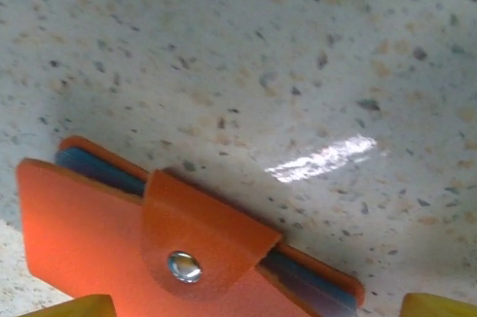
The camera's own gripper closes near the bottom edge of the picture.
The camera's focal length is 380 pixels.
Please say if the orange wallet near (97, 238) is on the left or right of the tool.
My answer: left.
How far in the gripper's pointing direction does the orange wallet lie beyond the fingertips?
2.2 centimeters ahead.
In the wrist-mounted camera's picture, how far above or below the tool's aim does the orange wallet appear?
That's 0.6 centimeters up, gripper frame.
